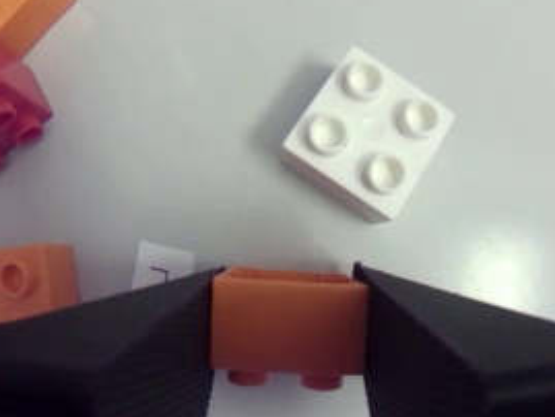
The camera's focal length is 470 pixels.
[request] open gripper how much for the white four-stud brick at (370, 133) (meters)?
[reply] It's about 0.031 meters across.
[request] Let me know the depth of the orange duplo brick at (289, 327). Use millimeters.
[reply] I'd estimate 85 millimeters.
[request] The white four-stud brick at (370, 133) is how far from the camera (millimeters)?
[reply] The camera is 110 millimeters from the white four-stud brick at (370, 133).
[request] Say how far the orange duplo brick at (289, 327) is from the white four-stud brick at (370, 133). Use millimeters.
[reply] Estimated: 49 millimeters.
